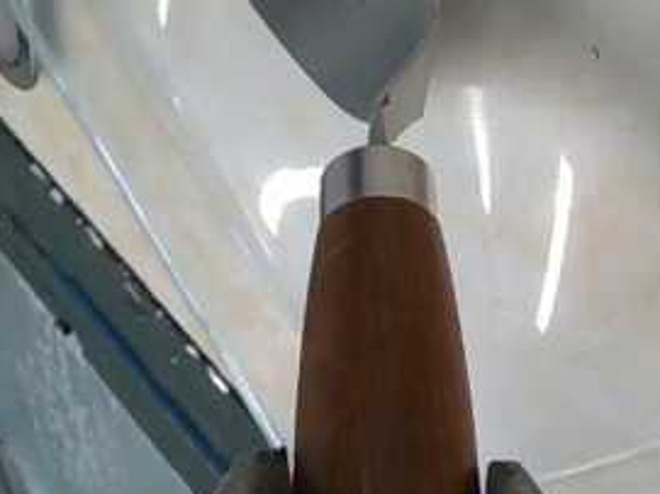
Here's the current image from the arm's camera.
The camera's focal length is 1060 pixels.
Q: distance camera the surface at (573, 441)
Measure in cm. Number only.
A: 24.7
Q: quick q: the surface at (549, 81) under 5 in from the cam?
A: no
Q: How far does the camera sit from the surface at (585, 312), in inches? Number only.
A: 8.7
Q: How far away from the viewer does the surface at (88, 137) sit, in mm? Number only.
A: 430
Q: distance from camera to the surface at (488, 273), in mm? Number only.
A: 244
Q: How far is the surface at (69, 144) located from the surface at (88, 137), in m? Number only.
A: 0.025
